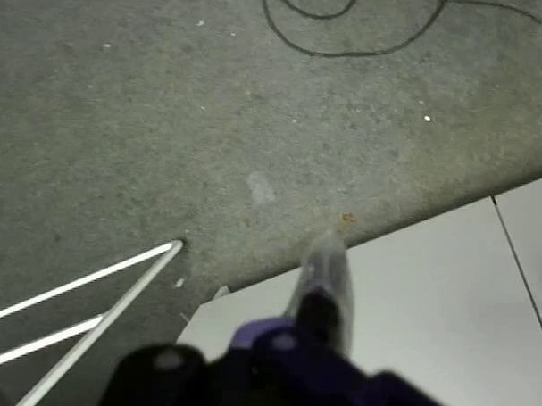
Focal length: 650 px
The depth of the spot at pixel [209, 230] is 145.6 cm.
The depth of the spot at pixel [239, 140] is 137.7 cm.
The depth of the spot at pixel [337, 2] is 123.6 cm.
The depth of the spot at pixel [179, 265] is 150.0 cm.
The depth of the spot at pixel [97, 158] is 147.6 cm.
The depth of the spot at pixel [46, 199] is 153.7 cm.
